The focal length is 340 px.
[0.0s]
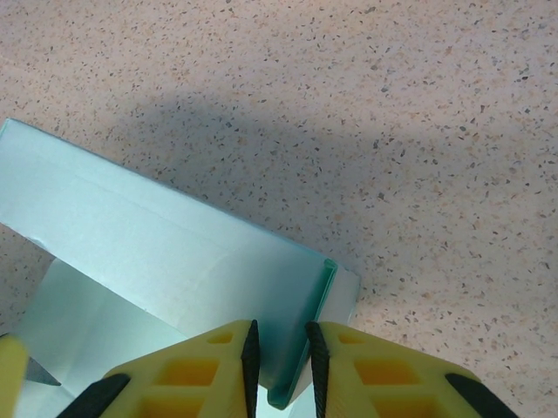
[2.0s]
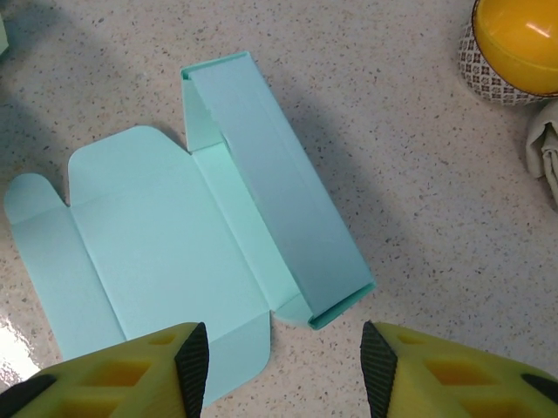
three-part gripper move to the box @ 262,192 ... Left by 0 inches; up by 0 inches; forward by 4 inches
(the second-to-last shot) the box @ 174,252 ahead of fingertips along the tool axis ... 1 inch
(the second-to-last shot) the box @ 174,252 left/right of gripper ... Left
